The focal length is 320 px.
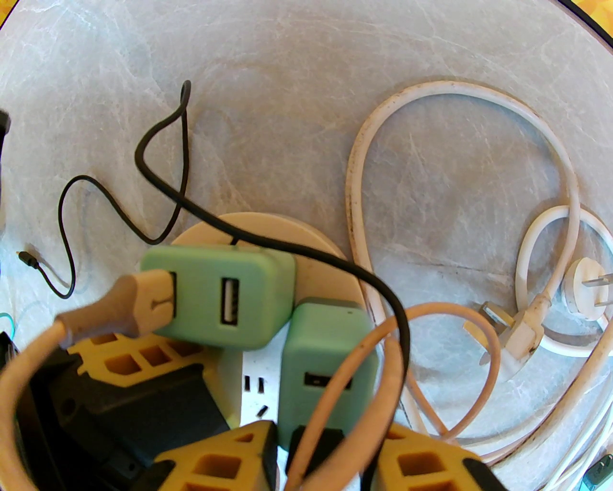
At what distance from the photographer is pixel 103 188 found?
0.501 feet

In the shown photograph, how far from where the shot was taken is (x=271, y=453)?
0.077 metres

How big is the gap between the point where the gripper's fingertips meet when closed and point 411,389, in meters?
0.087

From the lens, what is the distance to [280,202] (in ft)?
0.492

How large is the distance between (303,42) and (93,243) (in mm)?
166

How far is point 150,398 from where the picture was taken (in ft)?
0.234

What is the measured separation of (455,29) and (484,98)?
4.7 cm

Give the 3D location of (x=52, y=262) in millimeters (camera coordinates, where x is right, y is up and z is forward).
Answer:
(-177, 1, 164)

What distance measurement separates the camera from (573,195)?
12.8cm

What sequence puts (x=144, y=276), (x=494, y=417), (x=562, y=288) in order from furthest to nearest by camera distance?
(x=494, y=417) > (x=562, y=288) > (x=144, y=276)

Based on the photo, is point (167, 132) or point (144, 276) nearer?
point (144, 276)

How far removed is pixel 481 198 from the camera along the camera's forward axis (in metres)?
0.143

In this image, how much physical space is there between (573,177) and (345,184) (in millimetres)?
133

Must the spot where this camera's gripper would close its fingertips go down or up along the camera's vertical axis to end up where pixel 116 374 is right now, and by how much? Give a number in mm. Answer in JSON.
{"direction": "up", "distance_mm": 17}

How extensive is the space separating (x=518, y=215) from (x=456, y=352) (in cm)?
8.1

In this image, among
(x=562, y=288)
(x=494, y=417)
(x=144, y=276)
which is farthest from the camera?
(x=494, y=417)

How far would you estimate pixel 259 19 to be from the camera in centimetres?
13.7

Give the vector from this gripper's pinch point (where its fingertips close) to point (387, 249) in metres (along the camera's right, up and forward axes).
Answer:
(0.034, 0.056, 0.060)

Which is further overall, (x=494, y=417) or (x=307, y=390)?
(x=494, y=417)

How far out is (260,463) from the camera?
6.4 centimetres

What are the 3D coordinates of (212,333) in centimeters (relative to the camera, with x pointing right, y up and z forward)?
(-2.5, -1.8, 7.8)

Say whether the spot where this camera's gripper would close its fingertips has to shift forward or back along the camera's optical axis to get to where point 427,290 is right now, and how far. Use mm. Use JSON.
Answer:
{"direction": "forward", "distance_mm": 61}

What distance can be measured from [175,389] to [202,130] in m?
0.126

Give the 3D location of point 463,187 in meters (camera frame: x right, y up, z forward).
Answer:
(0.076, 0.038, 0.143)

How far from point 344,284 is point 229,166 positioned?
82 millimetres

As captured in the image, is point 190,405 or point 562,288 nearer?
point 190,405

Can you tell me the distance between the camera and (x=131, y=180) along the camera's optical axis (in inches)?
6.03
